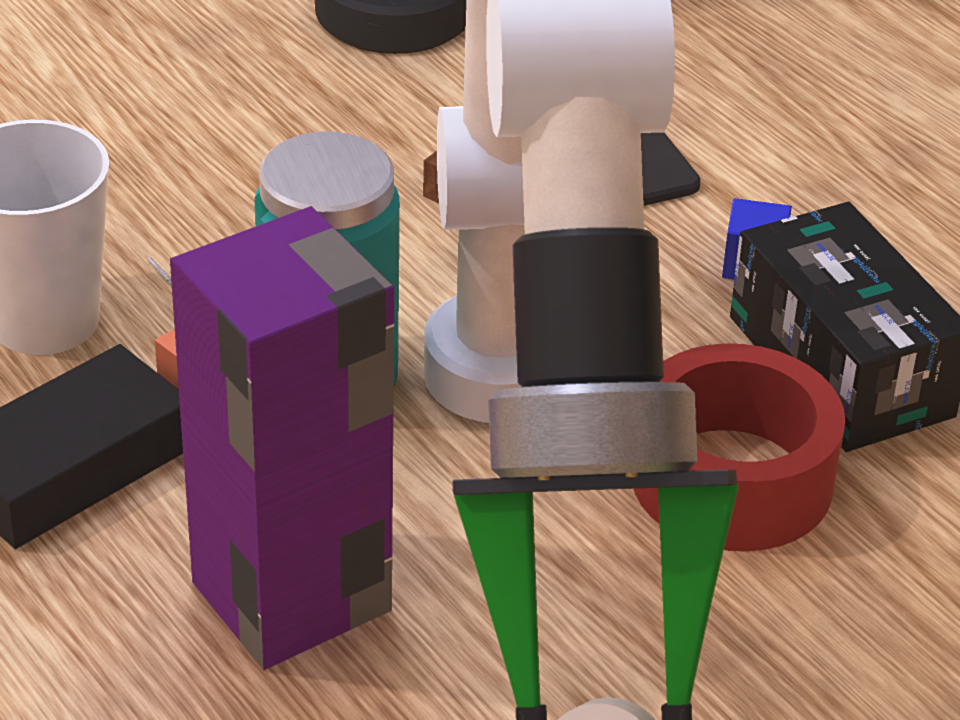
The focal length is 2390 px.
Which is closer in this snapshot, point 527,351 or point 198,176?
point 527,351

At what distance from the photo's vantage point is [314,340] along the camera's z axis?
1011mm

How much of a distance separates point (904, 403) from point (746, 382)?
8.4cm

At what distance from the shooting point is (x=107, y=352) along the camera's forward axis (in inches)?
48.85

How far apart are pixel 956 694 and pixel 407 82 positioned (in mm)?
570

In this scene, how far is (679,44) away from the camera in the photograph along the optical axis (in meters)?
1.541

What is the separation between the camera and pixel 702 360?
1.226m

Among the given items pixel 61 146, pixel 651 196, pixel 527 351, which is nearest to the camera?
pixel 527 351

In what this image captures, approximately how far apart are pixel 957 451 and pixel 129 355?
435mm

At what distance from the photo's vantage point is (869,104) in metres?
1.495

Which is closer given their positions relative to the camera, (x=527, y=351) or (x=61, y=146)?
(x=527, y=351)

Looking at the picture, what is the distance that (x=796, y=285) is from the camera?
1254 mm

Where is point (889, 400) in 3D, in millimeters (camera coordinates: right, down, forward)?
(212, 21, 1235)

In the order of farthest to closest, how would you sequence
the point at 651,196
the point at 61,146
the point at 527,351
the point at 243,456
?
the point at 651,196, the point at 61,146, the point at 243,456, the point at 527,351

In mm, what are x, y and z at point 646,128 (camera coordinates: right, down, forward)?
(65, -90, 929)

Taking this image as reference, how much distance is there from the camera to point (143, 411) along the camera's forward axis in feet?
3.959

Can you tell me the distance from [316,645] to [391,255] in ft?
0.671

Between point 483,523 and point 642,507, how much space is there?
295mm

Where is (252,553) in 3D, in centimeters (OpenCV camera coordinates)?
(-10.2, 8.7, 107.5)

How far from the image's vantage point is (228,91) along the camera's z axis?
1485 mm

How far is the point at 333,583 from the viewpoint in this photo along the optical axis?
1112mm

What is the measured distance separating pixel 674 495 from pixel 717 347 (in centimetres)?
33.3
